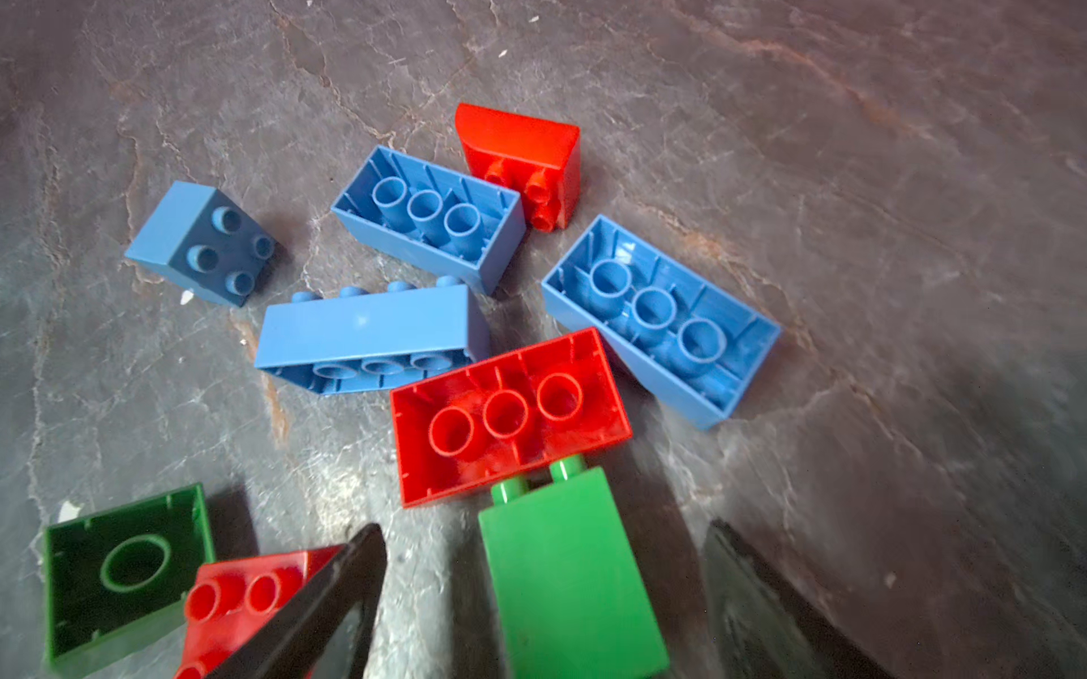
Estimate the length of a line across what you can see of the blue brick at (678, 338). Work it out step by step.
True size: about 6.4 cm
Endpoints: (558, 263), (749, 383)
Size in pixels = sqrt((749 - 558)^2 + (383 - 263)^2) = 226 px
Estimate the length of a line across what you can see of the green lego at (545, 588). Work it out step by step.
True size: about 3.1 cm
Endpoints: (497, 605), (633, 558)
Size in pixels = sqrt((633 - 497)^2 + (605 - 558)^2) = 144 px
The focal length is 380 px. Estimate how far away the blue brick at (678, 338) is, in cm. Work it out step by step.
Distance = focal length * true size / size in pixels = 380 * 6.4 / 226 = 10.8 cm
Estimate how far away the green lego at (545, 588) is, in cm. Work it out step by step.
Distance = focal length * true size / size in pixels = 380 * 3.1 / 144 = 8.2 cm
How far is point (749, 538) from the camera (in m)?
0.11
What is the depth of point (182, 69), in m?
0.22
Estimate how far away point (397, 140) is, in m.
0.18
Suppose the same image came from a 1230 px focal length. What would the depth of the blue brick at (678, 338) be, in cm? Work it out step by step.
Distance = focal length * true size / size in pixels = 1230 * 6.4 / 226 = 34.8 cm
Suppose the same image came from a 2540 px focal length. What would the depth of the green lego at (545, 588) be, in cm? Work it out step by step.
Distance = focal length * true size / size in pixels = 2540 * 3.1 / 144 = 54.7 cm
